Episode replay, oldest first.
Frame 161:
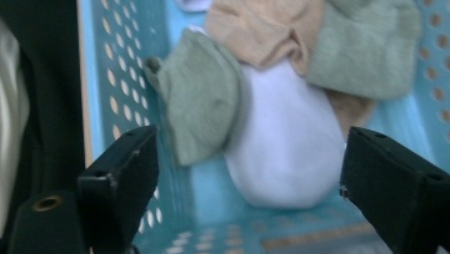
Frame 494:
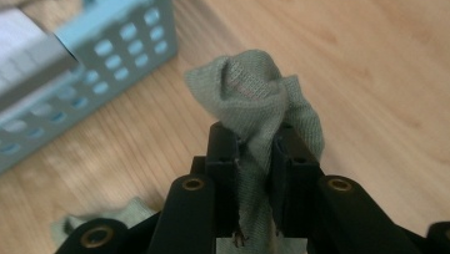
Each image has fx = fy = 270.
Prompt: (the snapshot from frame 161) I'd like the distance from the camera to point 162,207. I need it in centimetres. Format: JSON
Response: {"value_cm": 17.2}

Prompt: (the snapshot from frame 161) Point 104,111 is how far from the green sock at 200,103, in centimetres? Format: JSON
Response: {"value_cm": 5.8}

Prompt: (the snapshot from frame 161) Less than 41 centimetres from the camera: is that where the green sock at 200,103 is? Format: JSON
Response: {"value": true}

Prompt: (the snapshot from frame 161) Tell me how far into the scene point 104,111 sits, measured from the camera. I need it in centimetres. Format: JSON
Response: {"value_cm": 12.5}

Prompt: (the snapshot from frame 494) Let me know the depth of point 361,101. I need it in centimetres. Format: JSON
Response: {"value_cm": 19.7}

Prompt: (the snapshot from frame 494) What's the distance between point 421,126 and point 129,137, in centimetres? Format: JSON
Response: {"value_cm": 20.5}

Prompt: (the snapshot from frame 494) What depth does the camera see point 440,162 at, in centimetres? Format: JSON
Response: {"value_cm": 18.7}

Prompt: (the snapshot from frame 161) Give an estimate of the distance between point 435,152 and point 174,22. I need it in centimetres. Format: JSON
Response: {"value_cm": 21.4}

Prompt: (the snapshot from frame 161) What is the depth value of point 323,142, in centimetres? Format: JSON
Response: {"value_cm": 17.5}

